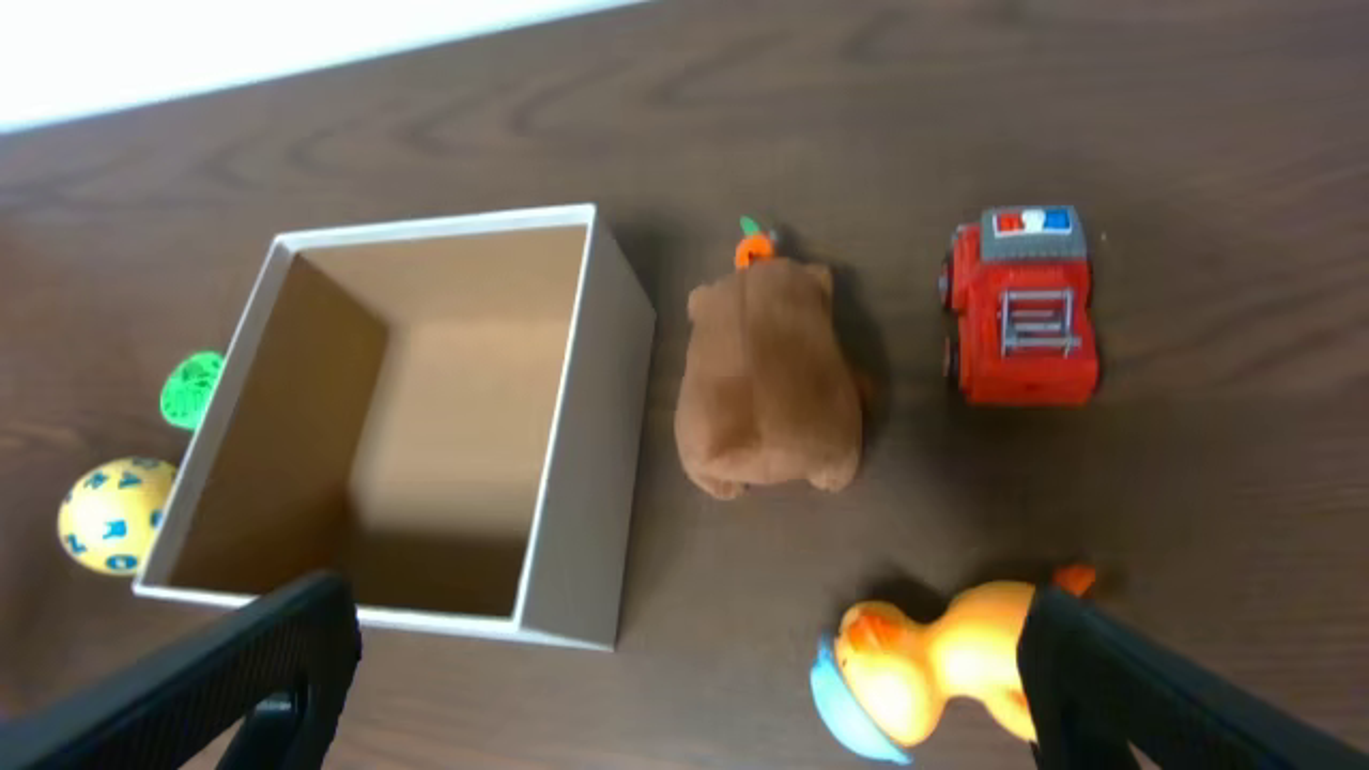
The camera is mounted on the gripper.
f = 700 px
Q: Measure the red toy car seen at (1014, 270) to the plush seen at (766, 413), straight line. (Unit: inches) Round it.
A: roughly 5 inches
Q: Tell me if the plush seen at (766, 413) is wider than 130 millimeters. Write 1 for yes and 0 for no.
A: 0
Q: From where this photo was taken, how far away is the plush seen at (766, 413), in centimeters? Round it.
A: I'd say 29 centimeters.
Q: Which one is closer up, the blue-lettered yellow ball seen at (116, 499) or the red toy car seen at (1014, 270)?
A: The red toy car.
